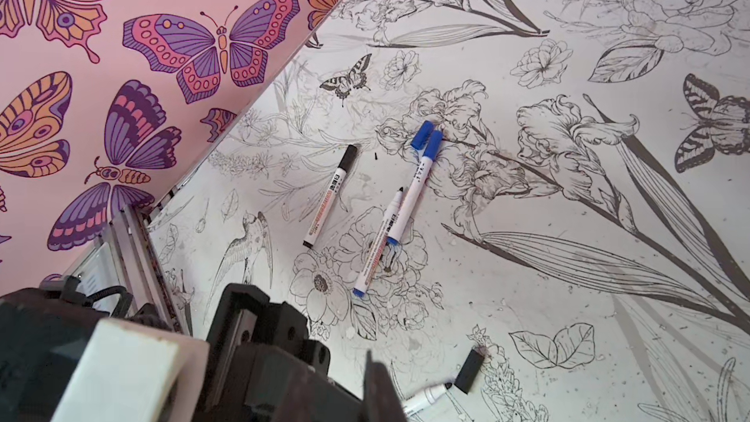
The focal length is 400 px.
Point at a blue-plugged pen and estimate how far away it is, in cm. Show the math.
Position in the image: (430, 152)
Endpoints: (391, 244), (439, 130)
Size in pixels = √((439 − 391)² + (244 − 130)²) = 124 px
Actual size ≈ 13.9 cm
Distance from the camera = focal length × actual size ÷ size in pixels = 400 × 13.9 ÷ 124 = 44.8 cm
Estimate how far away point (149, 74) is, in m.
0.642
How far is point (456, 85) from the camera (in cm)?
50.3
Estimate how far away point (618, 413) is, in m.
0.304
